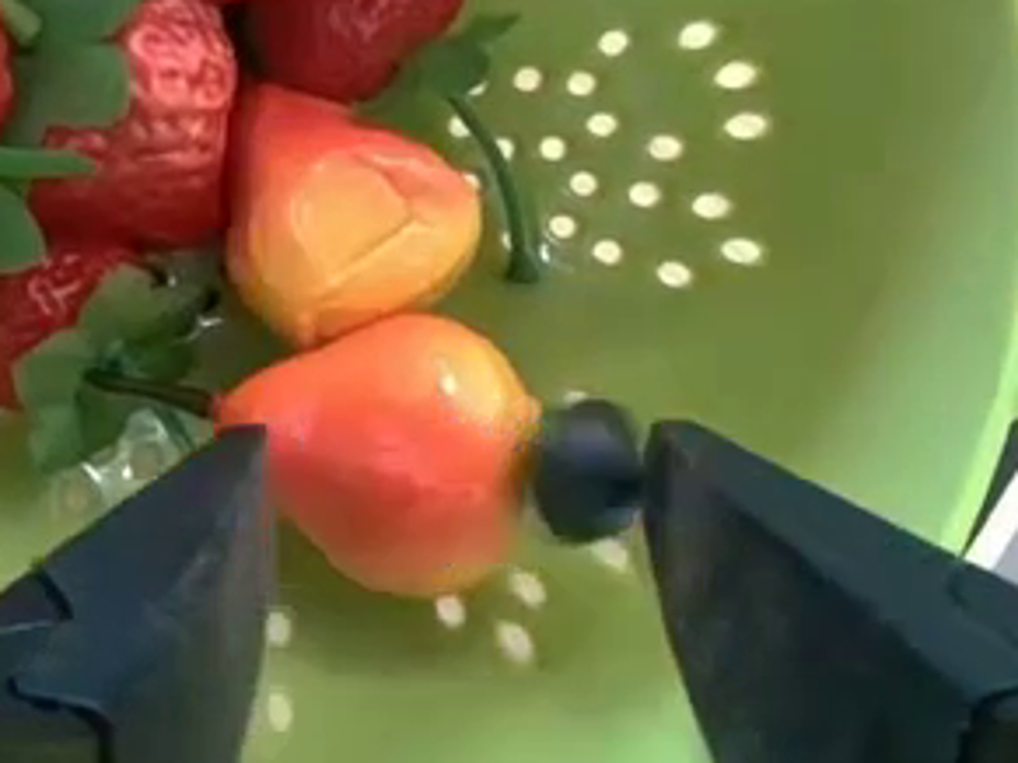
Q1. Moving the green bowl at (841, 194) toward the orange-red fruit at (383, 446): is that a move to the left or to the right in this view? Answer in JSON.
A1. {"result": "left"}

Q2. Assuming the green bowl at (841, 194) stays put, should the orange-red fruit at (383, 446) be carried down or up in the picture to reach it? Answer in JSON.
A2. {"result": "up"}

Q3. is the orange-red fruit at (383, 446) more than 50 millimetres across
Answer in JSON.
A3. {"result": false}

